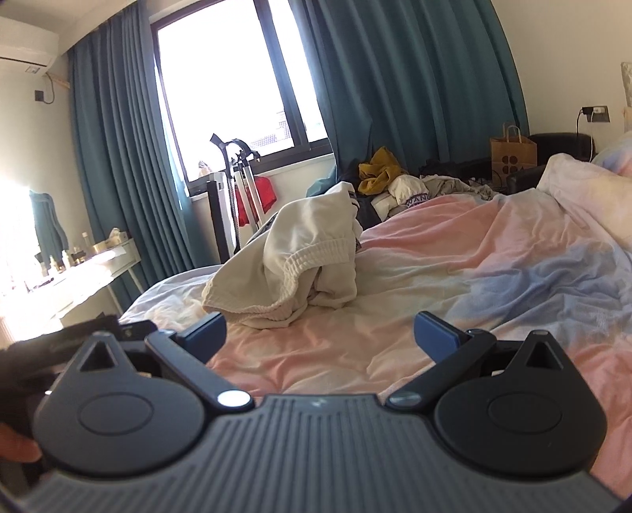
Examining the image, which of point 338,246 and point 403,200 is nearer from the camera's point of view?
point 338,246

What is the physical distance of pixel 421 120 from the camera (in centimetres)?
162.6

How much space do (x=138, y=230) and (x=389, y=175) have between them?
167.6cm

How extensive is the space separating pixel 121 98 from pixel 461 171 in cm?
233.2

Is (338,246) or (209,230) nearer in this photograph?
(338,246)

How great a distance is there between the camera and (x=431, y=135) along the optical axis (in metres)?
1.671

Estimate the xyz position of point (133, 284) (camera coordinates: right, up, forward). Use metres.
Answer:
(-1.379, -0.287, 1.832)

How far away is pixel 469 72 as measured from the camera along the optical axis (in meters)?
1.511

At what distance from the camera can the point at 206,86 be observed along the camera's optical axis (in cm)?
173.2

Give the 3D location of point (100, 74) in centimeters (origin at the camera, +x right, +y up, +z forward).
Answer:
(-165.1, 127.8, 143.5)

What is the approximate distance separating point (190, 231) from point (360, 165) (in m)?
1.139

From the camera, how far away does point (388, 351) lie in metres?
0.358

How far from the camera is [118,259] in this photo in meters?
1.501

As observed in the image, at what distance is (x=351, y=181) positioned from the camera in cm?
144.0

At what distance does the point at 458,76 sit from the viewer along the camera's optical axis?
1.544 m

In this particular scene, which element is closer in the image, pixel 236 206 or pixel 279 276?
pixel 279 276

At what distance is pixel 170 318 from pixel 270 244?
0.293m
